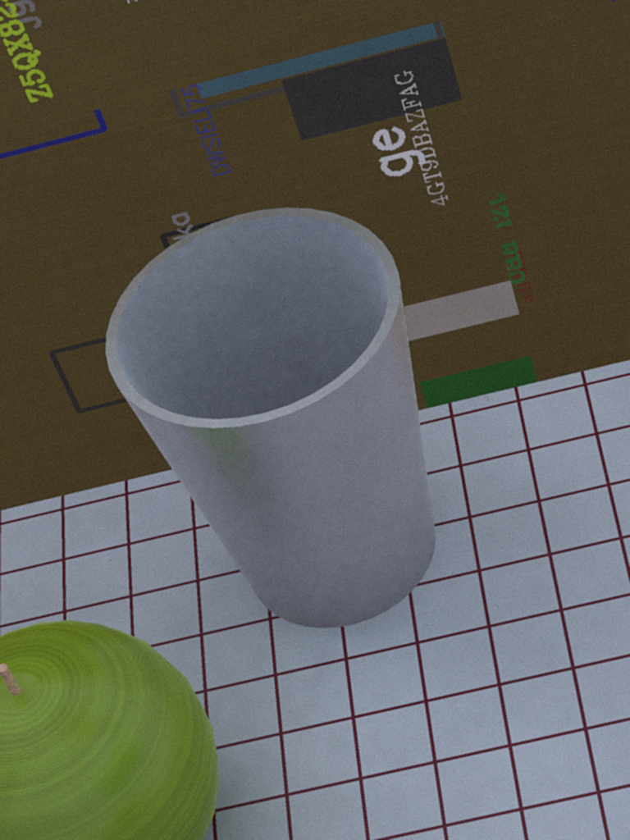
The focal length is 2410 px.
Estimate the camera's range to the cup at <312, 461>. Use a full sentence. In camera coordinates, the cup at <312, 461> has a depth of 62.3 centimeters.
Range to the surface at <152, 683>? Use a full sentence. The distance from the camera to the surface at <152, 683> is 60.9 centimeters.
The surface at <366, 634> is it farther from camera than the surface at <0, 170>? no
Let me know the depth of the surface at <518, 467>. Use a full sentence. The distance between the camera and the surface at <518, 467> comes out to 71.0 centimeters.
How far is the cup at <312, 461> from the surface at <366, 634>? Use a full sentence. In the real scene, the cup at <312, 461> and the surface at <366, 634> are separated by 7.9 centimeters, point to point.
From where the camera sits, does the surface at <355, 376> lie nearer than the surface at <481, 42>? yes
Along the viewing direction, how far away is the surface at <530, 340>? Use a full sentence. The depth of the surface at <530, 340> is 119.0 centimeters.
